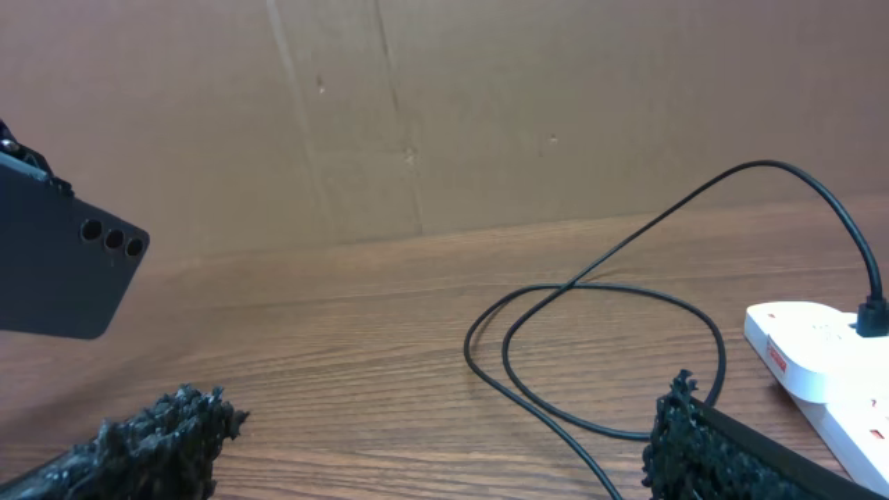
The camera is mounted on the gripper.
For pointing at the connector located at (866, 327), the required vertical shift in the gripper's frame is down.
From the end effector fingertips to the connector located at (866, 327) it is 28.9 centimeters.
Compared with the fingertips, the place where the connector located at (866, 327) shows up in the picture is higher.
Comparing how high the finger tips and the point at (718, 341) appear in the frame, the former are lower.
